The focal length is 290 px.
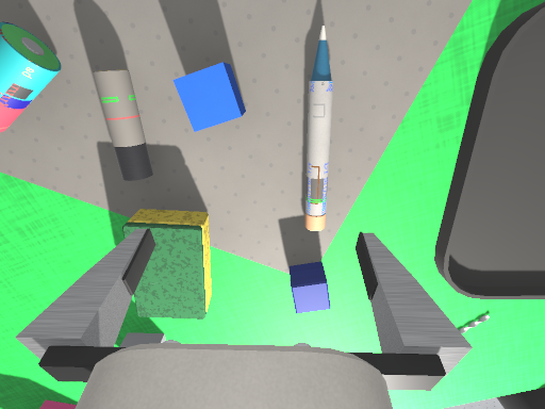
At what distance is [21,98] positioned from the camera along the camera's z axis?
181 millimetres

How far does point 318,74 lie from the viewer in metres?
0.183

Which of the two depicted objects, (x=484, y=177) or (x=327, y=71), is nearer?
(x=327, y=71)

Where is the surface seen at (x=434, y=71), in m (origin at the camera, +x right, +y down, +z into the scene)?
(0.109, -0.089, 0.197)

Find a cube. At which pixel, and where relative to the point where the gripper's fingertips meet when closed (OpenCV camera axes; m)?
(210, 96), offset (-0.028, -0.079, 0.040)

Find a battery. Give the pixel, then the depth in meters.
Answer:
[124,124], 0.189 meters

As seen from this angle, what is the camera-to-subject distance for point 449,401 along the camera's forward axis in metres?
0.333

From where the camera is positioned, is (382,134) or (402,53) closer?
(402,53)

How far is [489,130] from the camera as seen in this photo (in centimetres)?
20.9

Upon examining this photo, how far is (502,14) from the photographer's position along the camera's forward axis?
0.184m

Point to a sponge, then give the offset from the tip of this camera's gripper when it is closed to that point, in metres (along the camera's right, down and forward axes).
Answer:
(174, 264), offset (-0.066, 0.030, 0.088)

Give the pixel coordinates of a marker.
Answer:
(318,137)

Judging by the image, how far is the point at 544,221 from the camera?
23.8 centimetres

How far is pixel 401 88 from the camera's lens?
0.199 m

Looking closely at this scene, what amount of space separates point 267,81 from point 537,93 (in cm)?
18.4

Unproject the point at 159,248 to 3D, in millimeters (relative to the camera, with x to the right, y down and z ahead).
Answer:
(-83, 32, 214)

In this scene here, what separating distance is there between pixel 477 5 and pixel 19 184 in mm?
347

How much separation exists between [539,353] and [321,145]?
327 millimetres

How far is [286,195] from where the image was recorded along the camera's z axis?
0.754 ft

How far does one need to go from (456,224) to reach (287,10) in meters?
0.194
